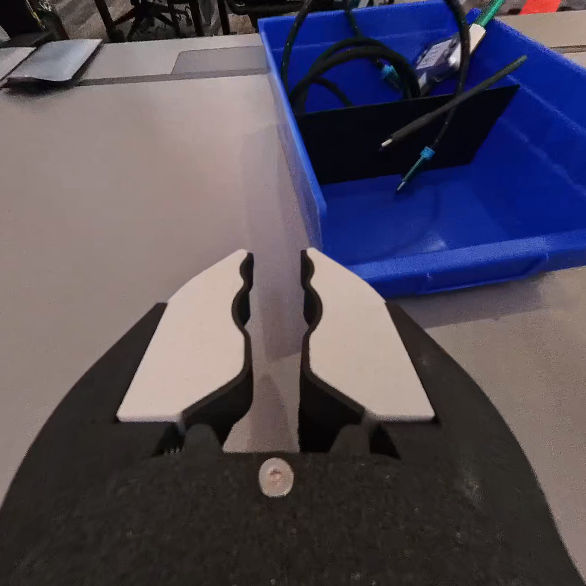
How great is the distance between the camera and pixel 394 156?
27.9 centimetres

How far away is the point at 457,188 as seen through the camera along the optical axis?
11.42 inches

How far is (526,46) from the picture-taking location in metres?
0.233

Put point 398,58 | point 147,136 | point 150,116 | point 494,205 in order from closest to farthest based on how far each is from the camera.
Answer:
point 398,58 → point 494,205 → point 147,136 → point 150,116

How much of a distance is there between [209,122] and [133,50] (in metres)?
0.318

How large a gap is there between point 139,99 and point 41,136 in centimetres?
13.8

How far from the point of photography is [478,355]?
20.7cm

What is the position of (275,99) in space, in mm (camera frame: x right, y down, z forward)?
(-17, -180, 258)

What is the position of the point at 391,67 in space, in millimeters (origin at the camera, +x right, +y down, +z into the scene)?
(106, -246, 307)

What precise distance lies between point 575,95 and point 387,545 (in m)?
0.306

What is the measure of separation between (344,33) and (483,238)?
25.5 cm

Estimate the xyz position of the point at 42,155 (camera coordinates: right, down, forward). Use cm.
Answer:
(-30.7, -16.9, 33.3)

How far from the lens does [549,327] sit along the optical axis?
21.6 cm

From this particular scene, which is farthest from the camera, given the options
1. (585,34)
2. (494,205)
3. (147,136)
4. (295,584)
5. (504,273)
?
(585,34)

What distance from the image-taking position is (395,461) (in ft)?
0.177

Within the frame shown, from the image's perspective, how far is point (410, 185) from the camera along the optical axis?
29.5 cm

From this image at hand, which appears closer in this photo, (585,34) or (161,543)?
(161,543)

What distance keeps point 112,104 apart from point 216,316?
0.479 m

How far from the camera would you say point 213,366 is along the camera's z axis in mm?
73

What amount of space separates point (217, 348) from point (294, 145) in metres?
0.157

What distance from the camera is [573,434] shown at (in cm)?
18.2

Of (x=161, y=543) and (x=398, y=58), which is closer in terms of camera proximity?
(x=161, y=543)
